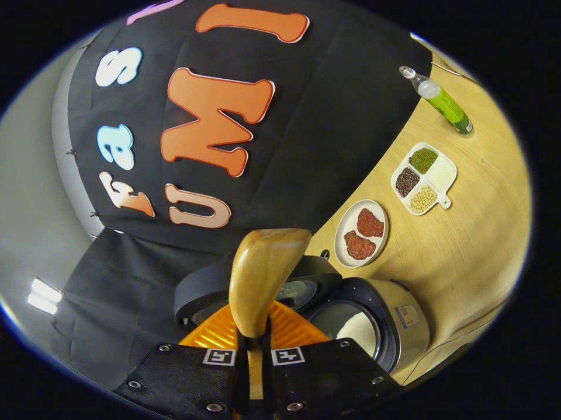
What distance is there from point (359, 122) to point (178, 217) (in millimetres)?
807

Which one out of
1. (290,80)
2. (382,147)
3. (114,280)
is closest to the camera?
(290,80)

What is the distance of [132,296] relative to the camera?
25.19 inches

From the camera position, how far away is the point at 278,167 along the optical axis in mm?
568

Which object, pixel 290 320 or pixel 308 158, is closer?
pixel 290 320

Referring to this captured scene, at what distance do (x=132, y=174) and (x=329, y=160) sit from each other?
2.429 ft

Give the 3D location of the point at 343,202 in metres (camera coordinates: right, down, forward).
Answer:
(0.238, -0.034, 0.669)

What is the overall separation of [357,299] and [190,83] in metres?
0.640

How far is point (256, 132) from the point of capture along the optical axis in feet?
1.575

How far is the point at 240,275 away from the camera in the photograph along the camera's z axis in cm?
7.5

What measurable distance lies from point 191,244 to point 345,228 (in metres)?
0.730

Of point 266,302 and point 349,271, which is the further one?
point 349,271

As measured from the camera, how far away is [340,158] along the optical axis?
0.537 m

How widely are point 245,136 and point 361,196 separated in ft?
1.362

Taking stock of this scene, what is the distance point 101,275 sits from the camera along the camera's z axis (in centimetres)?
55.5

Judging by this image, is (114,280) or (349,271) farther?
(114,280)

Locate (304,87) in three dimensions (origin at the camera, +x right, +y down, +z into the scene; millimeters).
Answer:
(77, -353, 377)

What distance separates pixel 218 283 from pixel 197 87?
523 mm

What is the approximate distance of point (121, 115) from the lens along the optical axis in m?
0.381

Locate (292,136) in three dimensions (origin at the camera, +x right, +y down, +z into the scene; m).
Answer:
(0.040, -0.234, 0.489)

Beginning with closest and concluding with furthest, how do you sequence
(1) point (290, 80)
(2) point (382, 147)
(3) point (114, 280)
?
(1) point (290, 80), (2) point (382, 147), (3) point (114, 280)

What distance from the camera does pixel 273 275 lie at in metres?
0.077

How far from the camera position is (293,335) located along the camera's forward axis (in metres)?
0.083
